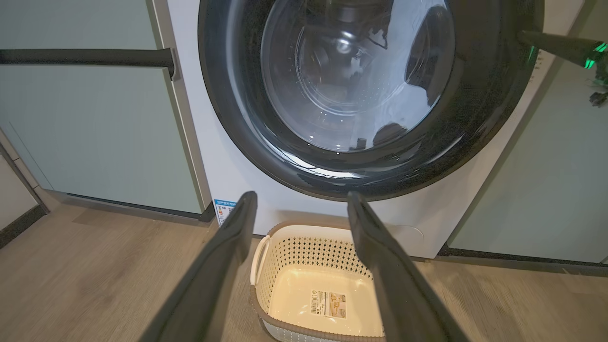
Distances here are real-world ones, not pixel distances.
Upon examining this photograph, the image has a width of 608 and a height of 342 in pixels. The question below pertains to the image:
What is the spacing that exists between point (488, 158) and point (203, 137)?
0.55 meters

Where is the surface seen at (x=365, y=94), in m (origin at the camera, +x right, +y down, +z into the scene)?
(0.106, -0.119, 0.395)

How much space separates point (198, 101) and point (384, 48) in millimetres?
337

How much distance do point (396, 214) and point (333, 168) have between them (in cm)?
19.8

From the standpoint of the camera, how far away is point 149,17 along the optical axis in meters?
0.36

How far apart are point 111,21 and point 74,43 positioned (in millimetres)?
106

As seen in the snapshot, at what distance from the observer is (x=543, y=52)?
11.89 inches

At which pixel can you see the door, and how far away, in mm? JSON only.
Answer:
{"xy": [480, 109], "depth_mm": 330}

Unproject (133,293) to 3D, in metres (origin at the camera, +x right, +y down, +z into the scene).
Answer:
(-0.413, 0.312, 0.543)

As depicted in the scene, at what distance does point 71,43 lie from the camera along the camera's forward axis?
398mm

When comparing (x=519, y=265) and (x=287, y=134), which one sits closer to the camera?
(x=287, y=134)

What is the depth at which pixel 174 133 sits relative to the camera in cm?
48.6

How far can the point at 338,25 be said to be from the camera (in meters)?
0.35

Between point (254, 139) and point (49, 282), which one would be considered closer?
point (254, 139)

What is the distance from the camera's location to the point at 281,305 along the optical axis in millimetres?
514

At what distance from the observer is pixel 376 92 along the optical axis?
15.27 inches

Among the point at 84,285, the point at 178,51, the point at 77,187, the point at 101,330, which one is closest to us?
the point at 178,51

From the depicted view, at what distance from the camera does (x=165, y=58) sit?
1.315 ft
